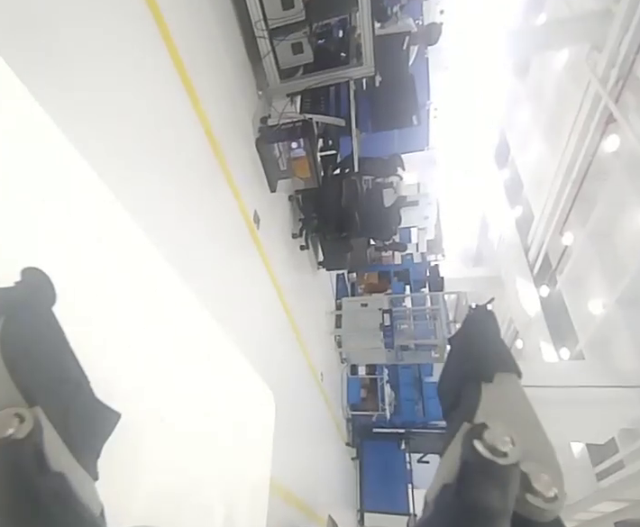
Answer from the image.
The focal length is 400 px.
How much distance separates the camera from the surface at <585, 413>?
Close to 5.44 metres.
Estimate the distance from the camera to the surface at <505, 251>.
It's roughly 6.69 metres from the lens.
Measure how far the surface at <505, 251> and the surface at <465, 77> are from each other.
That's roughly 2.59 metres.
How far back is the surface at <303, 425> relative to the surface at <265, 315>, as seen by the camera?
That's about 0.75 metres.
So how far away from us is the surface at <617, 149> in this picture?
5.46 metres, roughly.
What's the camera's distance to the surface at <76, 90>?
Estimated at 1.29 metres.
